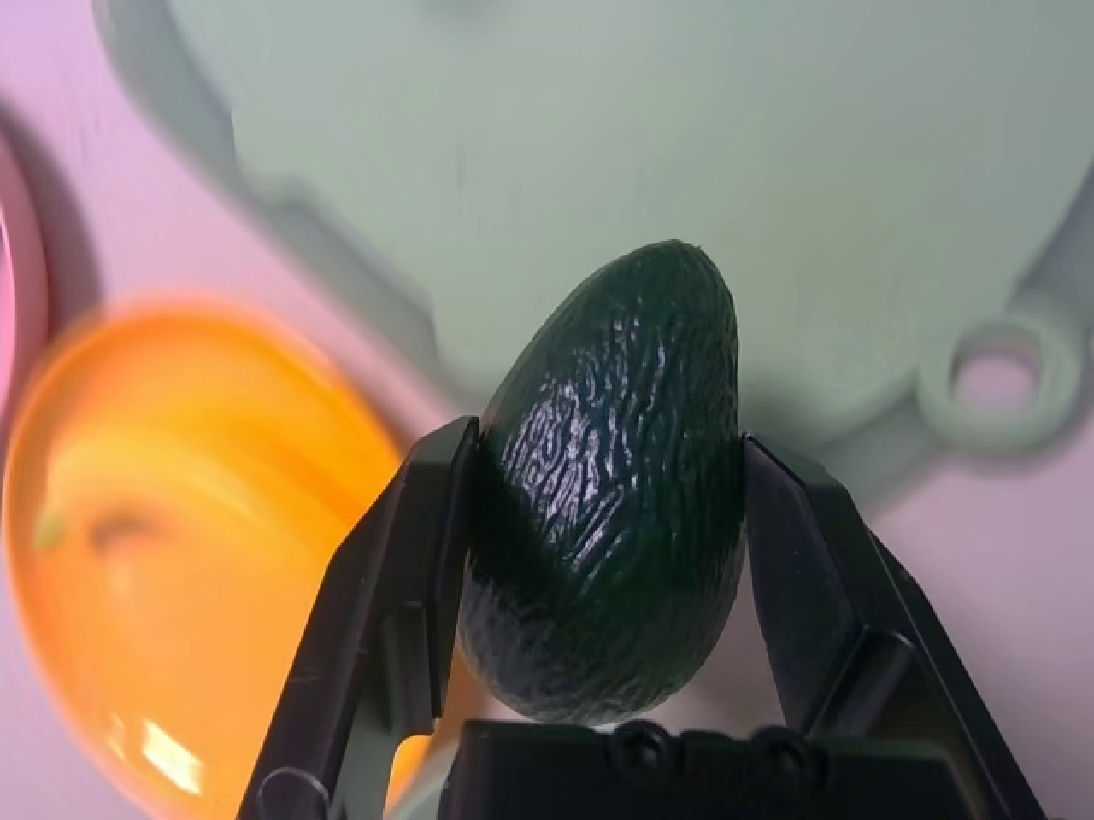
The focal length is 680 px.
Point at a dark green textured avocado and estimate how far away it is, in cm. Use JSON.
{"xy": [602, 576], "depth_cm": 10.5}
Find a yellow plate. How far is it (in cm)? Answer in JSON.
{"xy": [195, 462], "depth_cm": 24.3}
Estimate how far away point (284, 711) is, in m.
0.07
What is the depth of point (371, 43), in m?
0.22
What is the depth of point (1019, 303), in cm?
16.3
